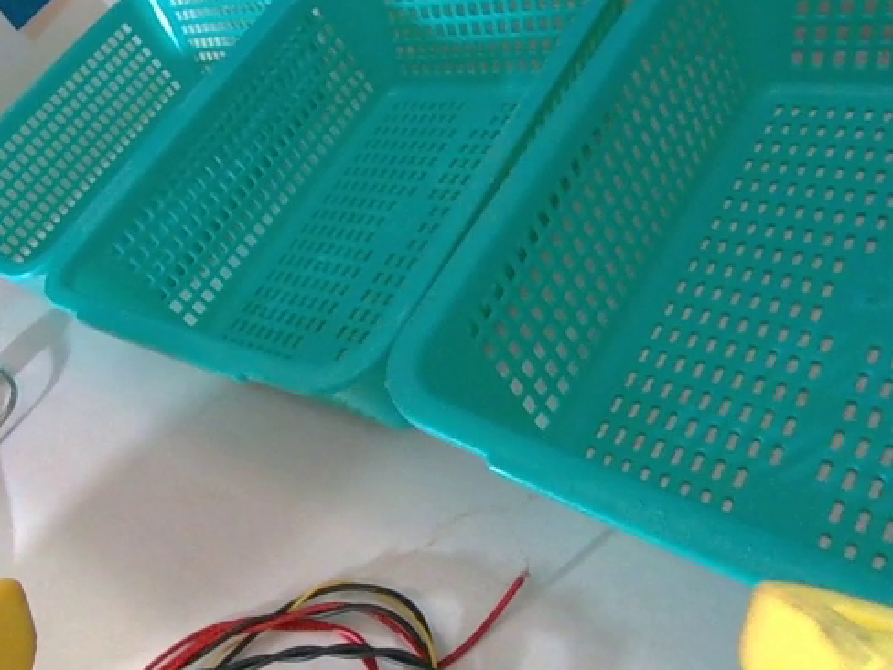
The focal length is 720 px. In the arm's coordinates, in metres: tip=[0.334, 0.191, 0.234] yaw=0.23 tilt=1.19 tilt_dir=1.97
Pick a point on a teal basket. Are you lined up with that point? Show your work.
Teal basket: at (696, 324)
Going straight down, the gripper lands: below the image
Offset right in the image ~ 0.077 m
Offset up in the image ~ 0.204 m
Image right, in the arm's axes = (cos(yaw), sin(yaw)) = (cos(0.23), sin(0.23)) = (0.974, 0.228)
Image up, in the arm's axes = (-sin(yaw), cos(yaw)) = (-0.228, 0.974)
Move = offset right * image right + offset up * image up = 0.077 * (0.974, 0.228) + 0.204 * (-0.228, 0.974) = (0.028, 0.216) m
New position = tip + move = (0.334, 0.191) + (0.028, 0.216) = (0.362, 0.407) m
Length of the move = sqrt(0.028**2 + 0.216**2) = 0.218 m
Lined up (within 0.02 m)? 0.218 >= 0.02, so no
